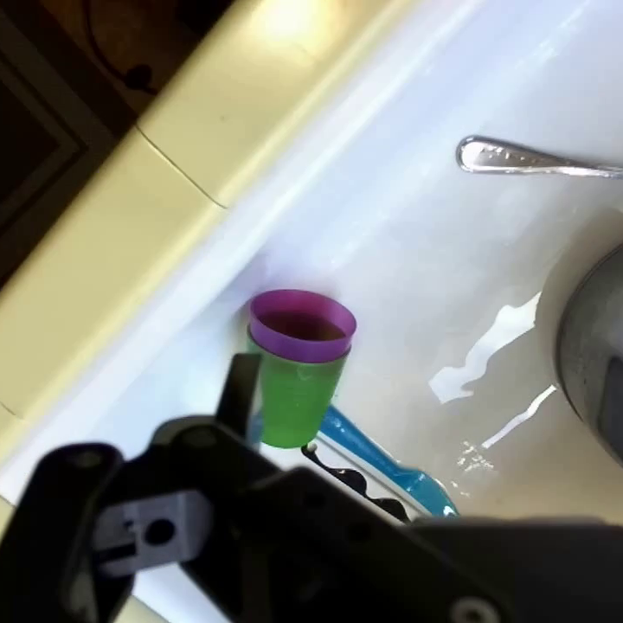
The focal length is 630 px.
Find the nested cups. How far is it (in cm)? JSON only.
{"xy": [300, 381], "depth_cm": 43.1}
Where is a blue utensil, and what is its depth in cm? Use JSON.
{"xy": [394, 467], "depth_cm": 52.9}
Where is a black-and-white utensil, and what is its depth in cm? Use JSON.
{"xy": [356, 478], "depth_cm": 53.3}
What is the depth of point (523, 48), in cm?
41.9
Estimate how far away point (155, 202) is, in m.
0.295
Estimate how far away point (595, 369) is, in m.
0.415
